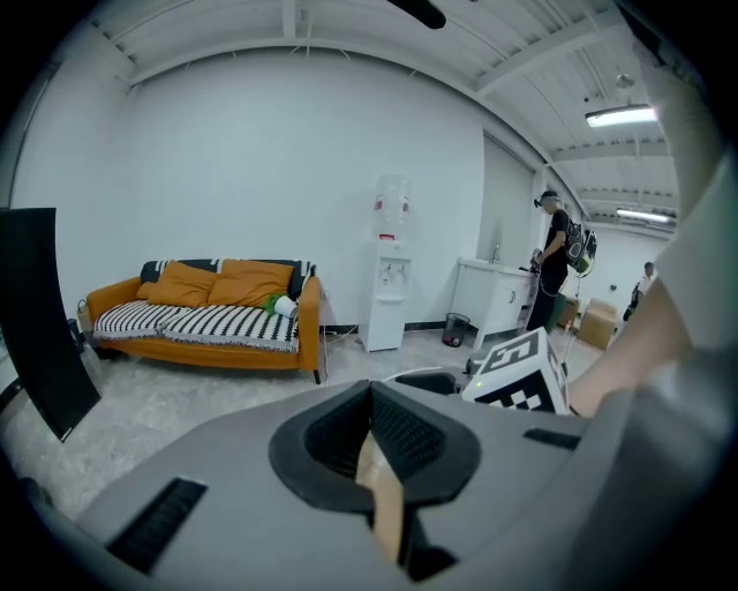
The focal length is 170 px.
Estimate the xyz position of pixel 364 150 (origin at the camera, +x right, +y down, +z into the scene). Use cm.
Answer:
(-3.7, -123.7, 123.4)

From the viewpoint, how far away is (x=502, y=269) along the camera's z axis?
1.309m

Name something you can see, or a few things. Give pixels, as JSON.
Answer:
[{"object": "backpack", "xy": [575, 248]}]

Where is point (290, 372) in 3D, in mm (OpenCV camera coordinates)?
(-527, 510, 1047)

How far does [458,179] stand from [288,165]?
1627 millimetres

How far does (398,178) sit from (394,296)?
876mm

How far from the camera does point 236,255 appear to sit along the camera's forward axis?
3.977ft

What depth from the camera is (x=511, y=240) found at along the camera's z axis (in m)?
2.136

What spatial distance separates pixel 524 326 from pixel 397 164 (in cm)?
235.7

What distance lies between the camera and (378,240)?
1200mm

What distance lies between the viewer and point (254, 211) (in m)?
1.162

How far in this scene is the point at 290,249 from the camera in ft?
4.337

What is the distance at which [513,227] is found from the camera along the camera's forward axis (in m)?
2.095

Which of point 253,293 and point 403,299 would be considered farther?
point 403,299

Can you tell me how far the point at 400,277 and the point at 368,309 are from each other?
35.4 centimetres

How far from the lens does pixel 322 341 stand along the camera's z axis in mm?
1480

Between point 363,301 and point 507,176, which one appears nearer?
point 363,301

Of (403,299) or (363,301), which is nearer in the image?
(403,299)
